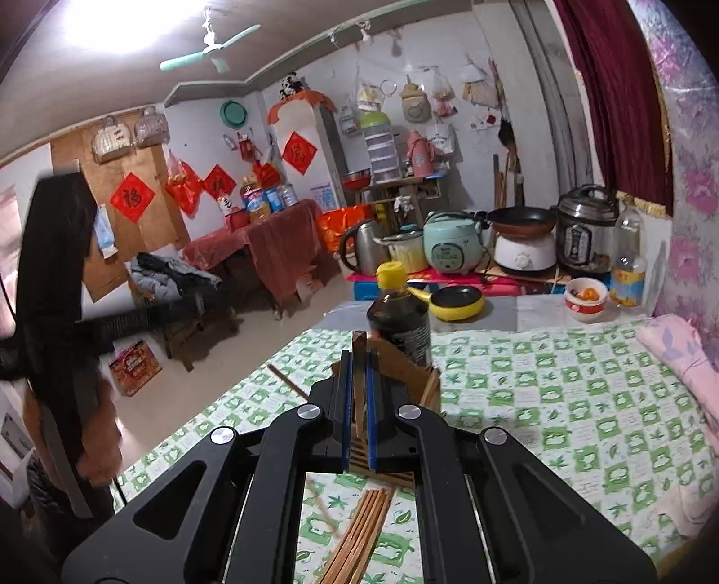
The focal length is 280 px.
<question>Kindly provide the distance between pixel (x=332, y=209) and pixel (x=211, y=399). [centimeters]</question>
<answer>I'd say 191.2 cm.</answer>
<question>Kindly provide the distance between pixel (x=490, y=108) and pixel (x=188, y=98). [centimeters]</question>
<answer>I'd say 281.4 cm.</answer>
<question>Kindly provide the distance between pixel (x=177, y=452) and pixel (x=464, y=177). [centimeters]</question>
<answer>I'd say 254.4 cm.</answer>
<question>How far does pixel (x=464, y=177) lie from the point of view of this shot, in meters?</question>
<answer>Approximately 2.170 m.</answer>
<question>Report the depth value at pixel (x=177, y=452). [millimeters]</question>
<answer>375 mm.</answer>
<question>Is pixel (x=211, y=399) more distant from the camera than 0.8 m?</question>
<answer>Yes</answer>
